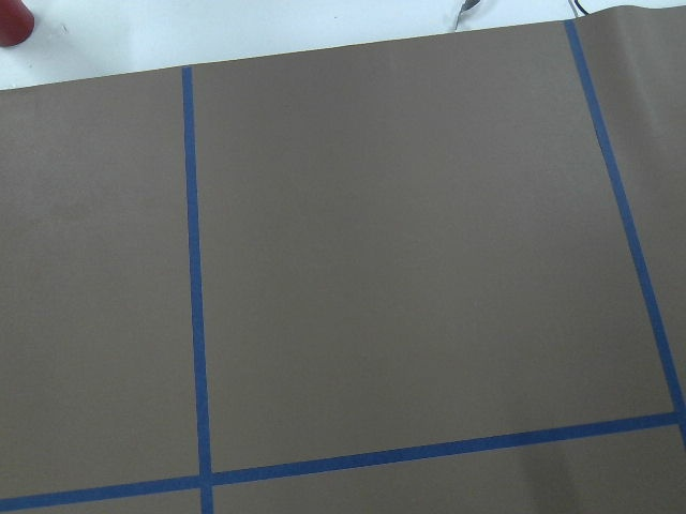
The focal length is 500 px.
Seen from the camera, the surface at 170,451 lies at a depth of 0.42 m.
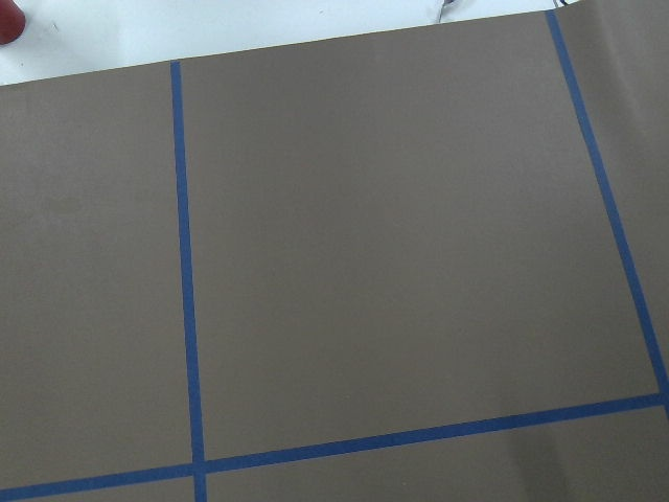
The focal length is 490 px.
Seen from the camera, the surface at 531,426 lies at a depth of 0.41 m.
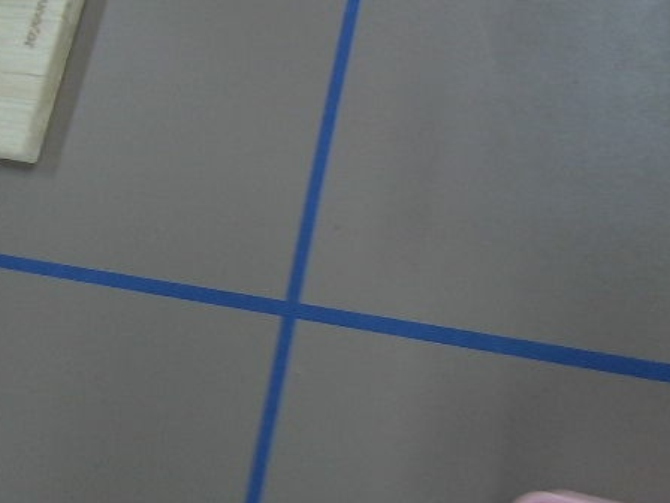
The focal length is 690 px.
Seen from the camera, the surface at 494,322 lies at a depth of 0.40 m.
